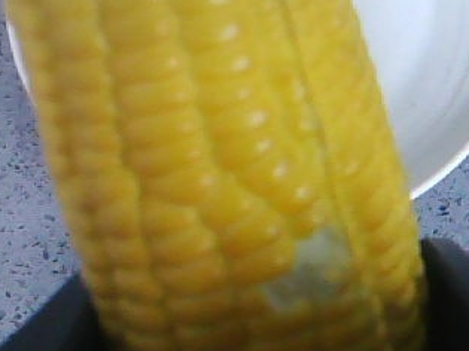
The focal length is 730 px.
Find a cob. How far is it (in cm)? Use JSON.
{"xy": [221, 153], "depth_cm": 8.3}
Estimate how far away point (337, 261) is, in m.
0.088
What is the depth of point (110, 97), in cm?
8.3
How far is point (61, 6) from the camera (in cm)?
8.3
